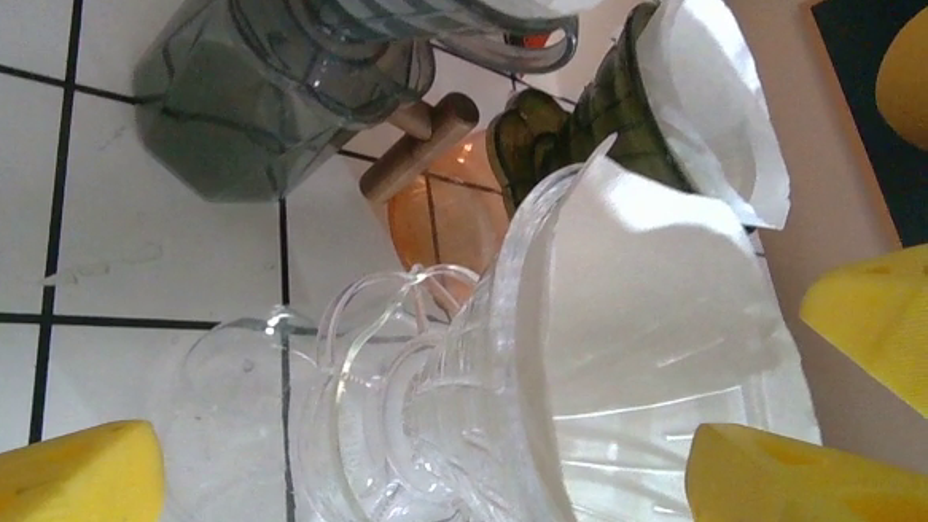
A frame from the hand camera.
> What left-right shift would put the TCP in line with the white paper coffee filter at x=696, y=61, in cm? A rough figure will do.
About 12 centimetres right, I think.
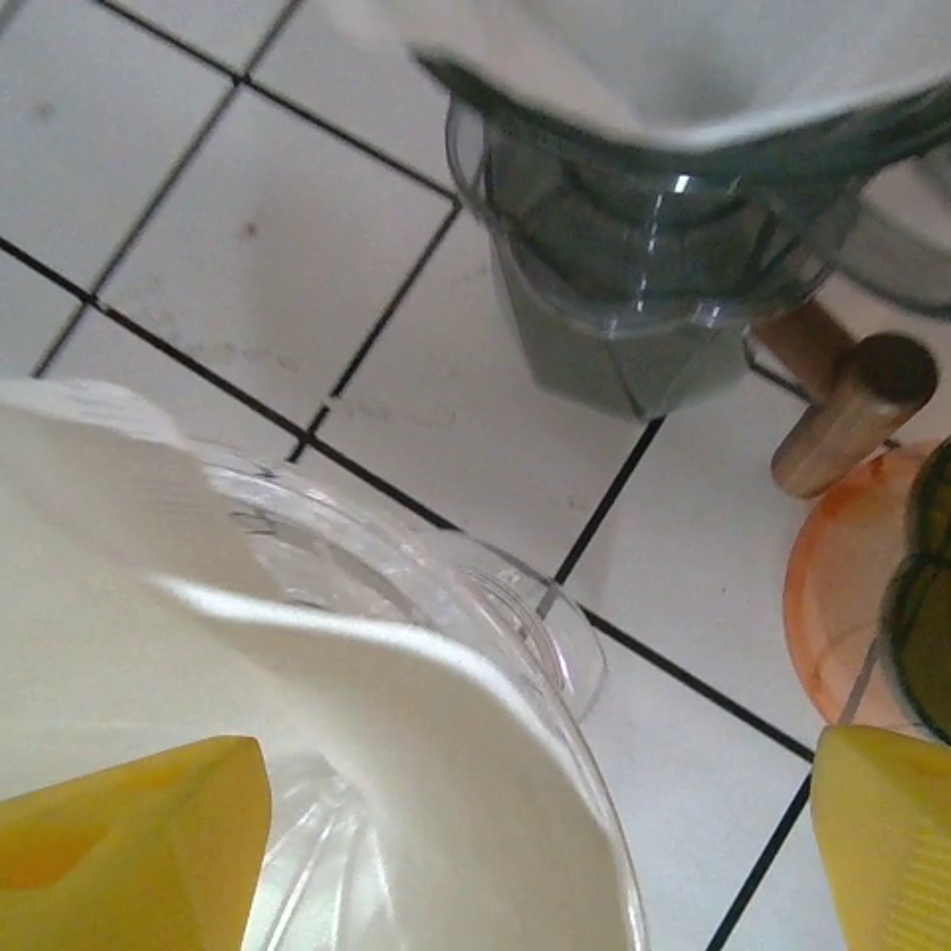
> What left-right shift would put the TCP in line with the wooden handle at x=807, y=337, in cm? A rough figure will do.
About 6 centimetres right, I think.
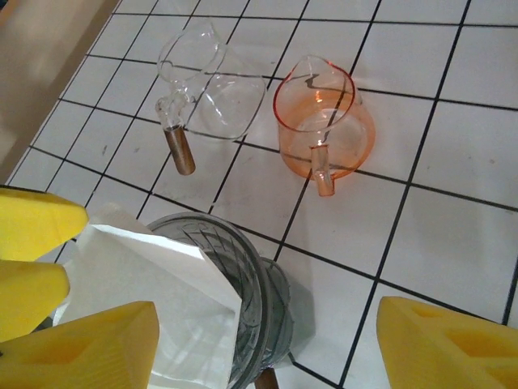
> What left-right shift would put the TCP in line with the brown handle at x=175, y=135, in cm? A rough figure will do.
About 9 centimetres left, I think.
